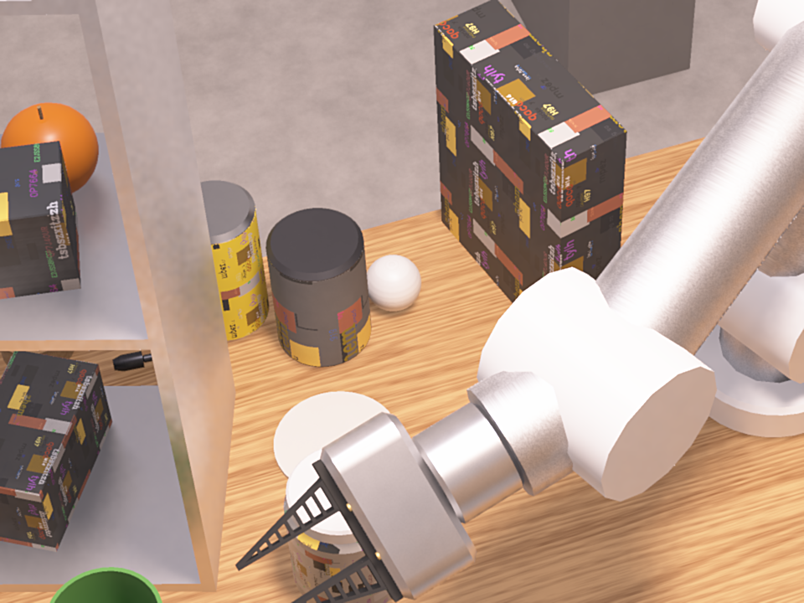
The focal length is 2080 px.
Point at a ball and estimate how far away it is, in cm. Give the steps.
Pixel: (394, 282)
Opposite edges: (392, 254), (396, 309)
Span in the image = √((396 - 392)² + (309 - 254)²) = 55 px
Physical span ≈ 4.3 cm
Distance from the camera = focal length × physical span / span in the image = 2080 × 4.3 / 55 = 162.6 cm
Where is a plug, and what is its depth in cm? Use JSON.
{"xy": [131, 361], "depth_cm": 161.7}
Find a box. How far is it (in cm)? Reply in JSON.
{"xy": [521, 152], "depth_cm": 150.8}
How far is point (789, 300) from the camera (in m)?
1.462
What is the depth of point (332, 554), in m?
1.408
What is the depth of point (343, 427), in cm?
157.6
